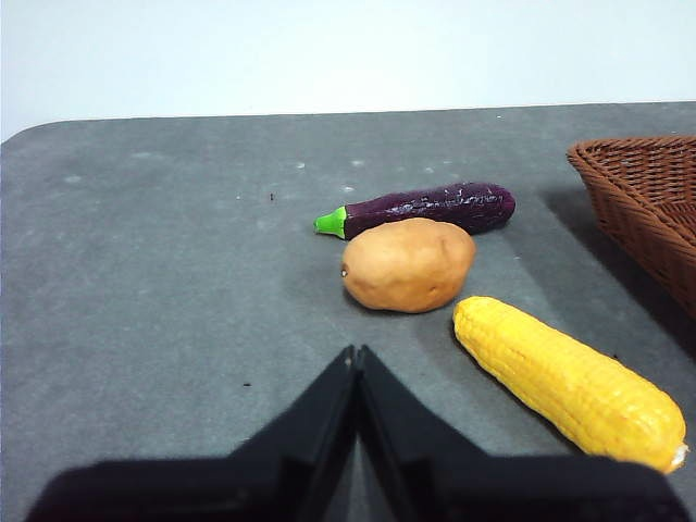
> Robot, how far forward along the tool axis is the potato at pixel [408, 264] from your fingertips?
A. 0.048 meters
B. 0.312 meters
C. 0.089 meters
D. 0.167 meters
D. 0.167 meters
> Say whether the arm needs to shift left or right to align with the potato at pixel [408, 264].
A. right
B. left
A. right
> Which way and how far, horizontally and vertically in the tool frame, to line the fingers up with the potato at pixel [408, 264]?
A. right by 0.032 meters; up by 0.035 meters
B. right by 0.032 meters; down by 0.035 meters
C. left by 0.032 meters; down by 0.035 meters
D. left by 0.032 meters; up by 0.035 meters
B. right by 0.032 meters; down by 0.035 meters
